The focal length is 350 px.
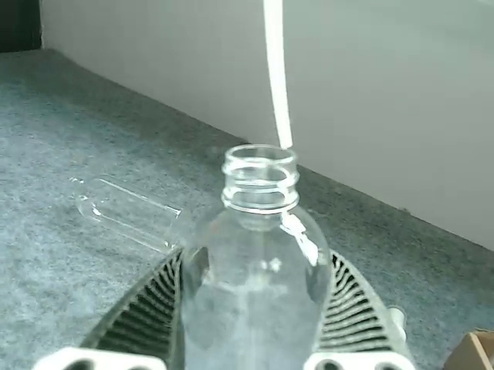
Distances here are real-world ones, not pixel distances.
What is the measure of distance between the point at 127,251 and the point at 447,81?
36.7 cm

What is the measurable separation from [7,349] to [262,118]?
389mm

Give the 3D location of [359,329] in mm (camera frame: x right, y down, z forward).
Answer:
(26, 35, 86)

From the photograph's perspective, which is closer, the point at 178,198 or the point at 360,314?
the point at 360,314

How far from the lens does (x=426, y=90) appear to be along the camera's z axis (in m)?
0.39

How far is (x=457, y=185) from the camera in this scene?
0.41 m

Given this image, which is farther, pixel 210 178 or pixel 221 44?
pixel 221 44

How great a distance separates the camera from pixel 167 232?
0.32 meters

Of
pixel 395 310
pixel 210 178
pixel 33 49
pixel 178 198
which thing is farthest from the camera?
pixel 33 49

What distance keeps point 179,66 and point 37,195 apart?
299mm

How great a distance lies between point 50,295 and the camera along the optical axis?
9.41 inches

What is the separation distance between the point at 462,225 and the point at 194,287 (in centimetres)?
42.4

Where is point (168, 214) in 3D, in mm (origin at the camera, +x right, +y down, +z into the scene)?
(-86, 28, 341)

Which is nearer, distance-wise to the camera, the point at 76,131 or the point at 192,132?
the point at 76,131

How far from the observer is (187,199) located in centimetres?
36.9

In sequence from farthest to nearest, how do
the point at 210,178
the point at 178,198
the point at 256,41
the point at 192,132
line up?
the point at 192,132 > the point at 256,41 > the point at 210,178 > the point at 178,198

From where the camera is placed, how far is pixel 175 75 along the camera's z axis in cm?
54.6

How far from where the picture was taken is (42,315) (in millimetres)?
226

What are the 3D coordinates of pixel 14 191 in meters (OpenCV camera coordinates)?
(-0.220, 0.005, 0.319)

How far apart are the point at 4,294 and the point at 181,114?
38.3 cm

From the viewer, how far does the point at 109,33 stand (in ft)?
1.89

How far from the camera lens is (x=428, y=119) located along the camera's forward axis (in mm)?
402

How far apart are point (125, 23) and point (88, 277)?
445 millimetres
